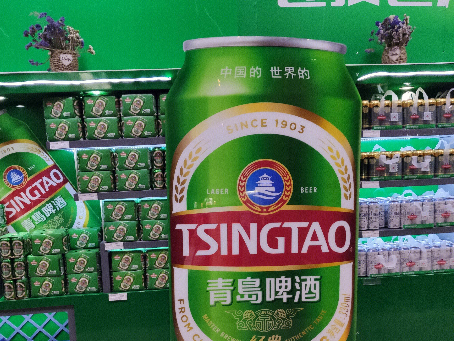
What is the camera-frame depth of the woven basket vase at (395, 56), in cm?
268.1
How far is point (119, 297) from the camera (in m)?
2.623
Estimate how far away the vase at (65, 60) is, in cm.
252.1
